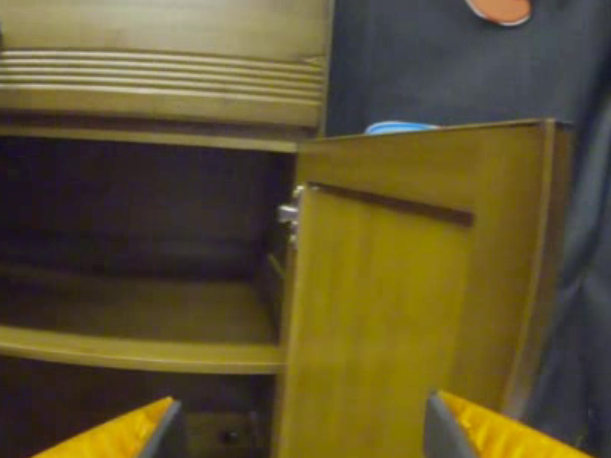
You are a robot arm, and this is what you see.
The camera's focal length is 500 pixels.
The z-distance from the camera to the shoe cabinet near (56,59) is 29.8 centimetres.
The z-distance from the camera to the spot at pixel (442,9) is 71.1 centimetres.
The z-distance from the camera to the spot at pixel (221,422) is 63.8 centimetres.
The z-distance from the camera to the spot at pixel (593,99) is 70.5 centimetres.
